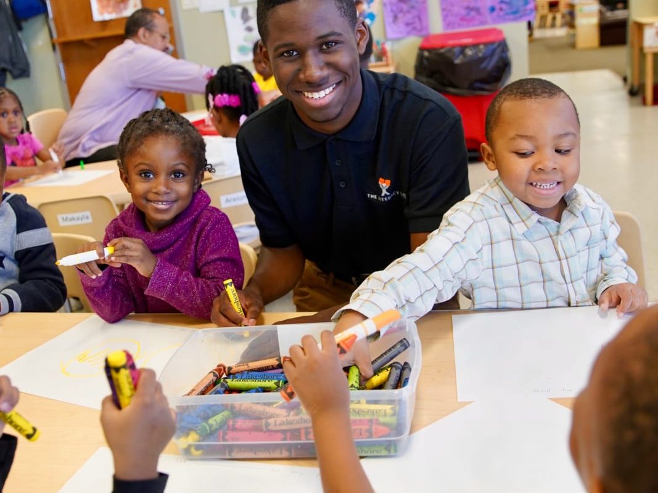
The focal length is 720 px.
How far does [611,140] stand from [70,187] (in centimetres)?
402

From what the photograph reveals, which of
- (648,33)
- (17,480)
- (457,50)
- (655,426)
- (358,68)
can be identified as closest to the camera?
(655,426)

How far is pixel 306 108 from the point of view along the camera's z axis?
5.07 ft

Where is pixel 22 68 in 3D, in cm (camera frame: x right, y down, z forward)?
(-252, -147, 578)

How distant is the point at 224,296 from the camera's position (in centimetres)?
145

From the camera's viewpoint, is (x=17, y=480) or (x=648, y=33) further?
(x=648, y=33)

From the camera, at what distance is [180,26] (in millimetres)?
5743

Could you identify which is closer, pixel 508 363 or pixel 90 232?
pixel 508 363

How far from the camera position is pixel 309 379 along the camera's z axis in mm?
880

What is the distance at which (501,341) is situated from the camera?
4.11 feet

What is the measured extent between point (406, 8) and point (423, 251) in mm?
4615

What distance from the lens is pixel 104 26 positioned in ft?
18.7

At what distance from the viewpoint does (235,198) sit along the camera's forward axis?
99.8 inches

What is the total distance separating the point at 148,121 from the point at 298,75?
356mm

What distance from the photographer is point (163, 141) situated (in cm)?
153

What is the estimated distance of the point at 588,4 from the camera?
10978 mm

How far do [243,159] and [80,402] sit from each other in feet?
2.44

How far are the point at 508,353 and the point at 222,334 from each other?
48cm

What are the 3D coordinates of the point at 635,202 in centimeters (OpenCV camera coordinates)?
(166, -24, 402)

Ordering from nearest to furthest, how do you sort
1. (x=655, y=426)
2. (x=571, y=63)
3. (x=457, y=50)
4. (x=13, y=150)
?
1. (x=655, y=426)
2. (x=13, y=150)
3. (x=457, y=50)
4. (x=571, y=63)

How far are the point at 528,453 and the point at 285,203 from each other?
3.02ft

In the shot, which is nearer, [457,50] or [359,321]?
[359,321]

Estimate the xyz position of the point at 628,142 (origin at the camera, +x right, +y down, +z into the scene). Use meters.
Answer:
(2.12, -0.74, 5.25)
